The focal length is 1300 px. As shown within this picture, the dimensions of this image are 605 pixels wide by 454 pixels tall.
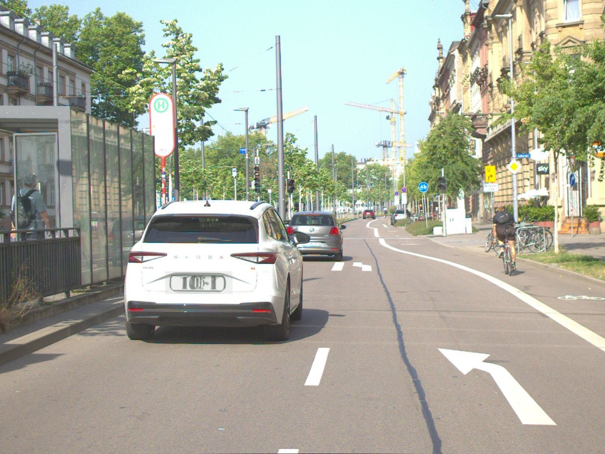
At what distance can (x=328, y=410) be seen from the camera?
9752 millimetres

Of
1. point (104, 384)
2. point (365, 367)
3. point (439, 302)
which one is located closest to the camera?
point (104, 384)

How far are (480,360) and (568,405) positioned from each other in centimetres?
294

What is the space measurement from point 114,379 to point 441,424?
3.54 m

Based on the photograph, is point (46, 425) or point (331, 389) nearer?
point (46, 425)

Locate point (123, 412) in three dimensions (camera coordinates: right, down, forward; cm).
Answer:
(-134, 138, 967)

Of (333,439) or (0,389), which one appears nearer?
(333,439)

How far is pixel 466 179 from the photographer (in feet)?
253

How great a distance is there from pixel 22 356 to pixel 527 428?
5763 mm

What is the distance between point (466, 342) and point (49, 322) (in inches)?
198

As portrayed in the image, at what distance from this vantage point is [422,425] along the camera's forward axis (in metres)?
9.03

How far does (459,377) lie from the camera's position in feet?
38.0

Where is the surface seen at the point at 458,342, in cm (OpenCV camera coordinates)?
(179, 132, 1494)

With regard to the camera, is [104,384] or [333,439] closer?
[333,439]

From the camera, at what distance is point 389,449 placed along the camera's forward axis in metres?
8.22

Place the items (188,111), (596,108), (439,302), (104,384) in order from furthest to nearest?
1. (188,111)
2. (596,108)
3. (439,302)
4. (104,384)

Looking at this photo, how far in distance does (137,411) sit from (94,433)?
114 cm

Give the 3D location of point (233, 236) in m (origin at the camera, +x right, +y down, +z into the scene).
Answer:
(-0.71, 0.10, 13.44)

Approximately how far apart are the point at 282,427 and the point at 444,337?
6633 mm

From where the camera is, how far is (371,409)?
9920mm

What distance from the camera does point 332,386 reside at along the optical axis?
11.1m

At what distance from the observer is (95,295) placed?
18434 millimetres

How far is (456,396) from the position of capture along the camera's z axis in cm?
1066
